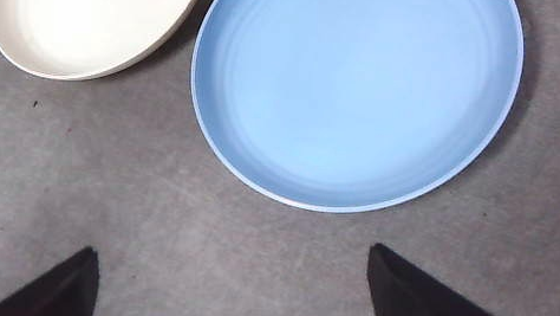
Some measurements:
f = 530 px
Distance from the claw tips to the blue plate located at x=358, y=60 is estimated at 24.7 cm.
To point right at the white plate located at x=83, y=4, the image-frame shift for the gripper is up.
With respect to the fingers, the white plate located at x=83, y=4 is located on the left.
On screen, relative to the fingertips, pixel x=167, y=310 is lower.
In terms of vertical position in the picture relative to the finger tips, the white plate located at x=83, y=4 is further up.
